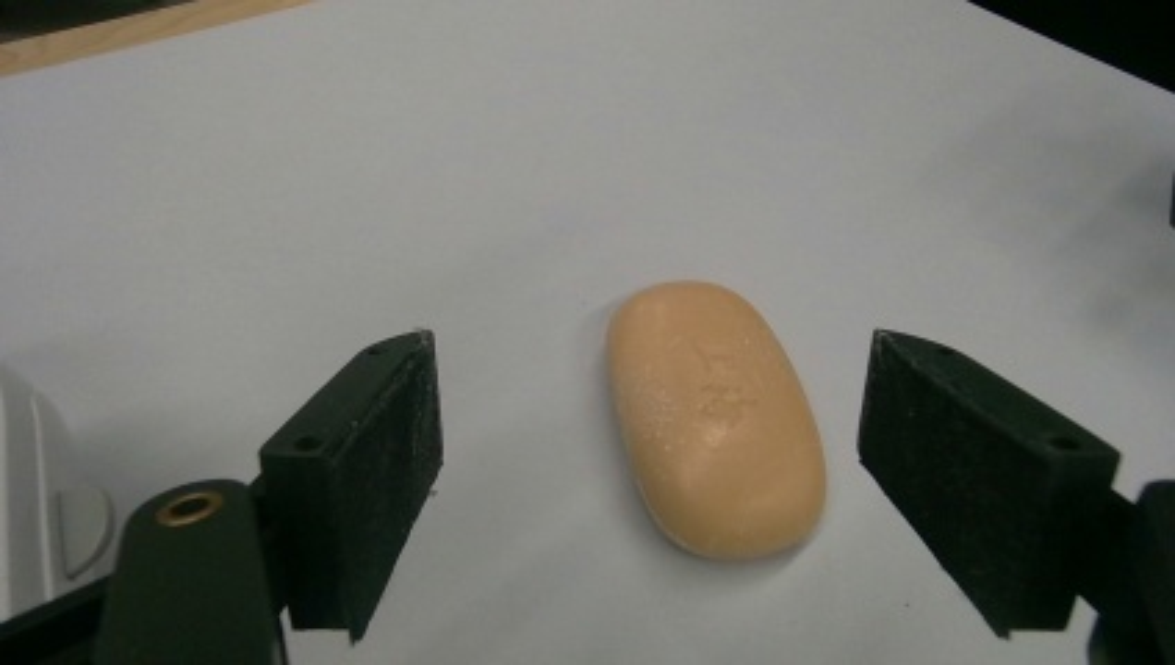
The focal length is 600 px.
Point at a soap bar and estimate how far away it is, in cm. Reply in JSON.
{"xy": [719, 436], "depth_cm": 16.7}
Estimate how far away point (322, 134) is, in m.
0.27
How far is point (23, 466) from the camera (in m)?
0.13
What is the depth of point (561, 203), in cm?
25.4
